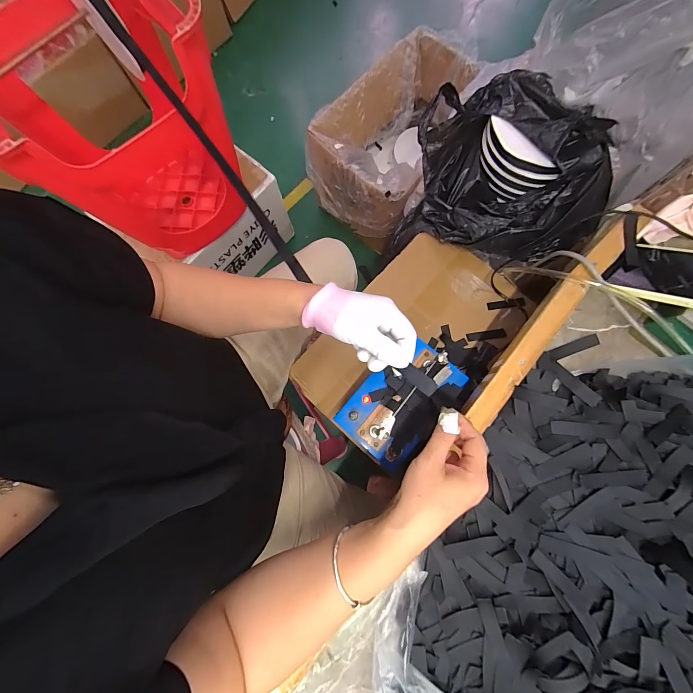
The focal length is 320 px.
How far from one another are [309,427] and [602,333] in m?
0.534

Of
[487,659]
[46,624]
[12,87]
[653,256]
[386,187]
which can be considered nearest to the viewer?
[46,624]

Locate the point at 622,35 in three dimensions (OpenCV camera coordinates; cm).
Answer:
(32.5, -36.7, 37.9)

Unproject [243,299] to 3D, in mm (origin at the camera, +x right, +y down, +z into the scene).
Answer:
(-110, -50, 345)

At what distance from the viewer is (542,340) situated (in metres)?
0.392

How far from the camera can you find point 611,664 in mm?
326

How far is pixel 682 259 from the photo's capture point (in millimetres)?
456

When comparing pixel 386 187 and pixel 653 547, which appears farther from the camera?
pixel 386 187

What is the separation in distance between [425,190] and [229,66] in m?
1.340

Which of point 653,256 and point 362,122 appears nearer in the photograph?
point 653,256

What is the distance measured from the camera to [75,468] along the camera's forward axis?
17.6cm

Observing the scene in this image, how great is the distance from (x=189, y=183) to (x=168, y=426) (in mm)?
873

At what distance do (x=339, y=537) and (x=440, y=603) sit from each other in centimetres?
16.0

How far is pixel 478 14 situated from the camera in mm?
1424

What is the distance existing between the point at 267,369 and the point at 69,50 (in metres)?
1.336

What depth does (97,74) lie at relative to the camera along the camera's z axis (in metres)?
1.114

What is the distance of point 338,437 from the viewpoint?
1.045 metres

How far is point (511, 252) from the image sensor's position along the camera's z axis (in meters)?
0.600

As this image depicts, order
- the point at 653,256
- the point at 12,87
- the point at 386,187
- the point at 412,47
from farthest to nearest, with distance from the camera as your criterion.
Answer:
the point at 412,47 → the point at 386,187 → the point at 12,87 → the point at 653,256

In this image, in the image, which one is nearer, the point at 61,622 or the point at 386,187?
the point at 61,622

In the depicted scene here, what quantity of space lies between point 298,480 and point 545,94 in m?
0.782

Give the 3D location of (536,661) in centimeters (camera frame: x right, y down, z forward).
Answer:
(19.5, 32.3, 33.0)

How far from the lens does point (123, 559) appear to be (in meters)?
0.186
